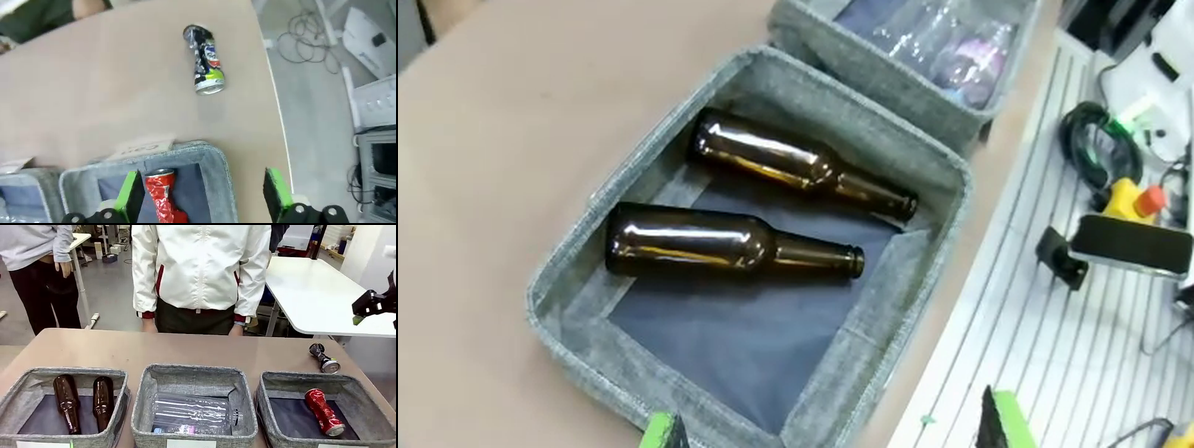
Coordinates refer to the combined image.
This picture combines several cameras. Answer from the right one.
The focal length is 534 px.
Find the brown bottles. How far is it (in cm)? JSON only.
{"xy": [731, 243], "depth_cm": 37.5}
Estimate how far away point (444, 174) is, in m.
0.43
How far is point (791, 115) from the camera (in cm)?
43.6
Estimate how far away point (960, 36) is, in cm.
50.2
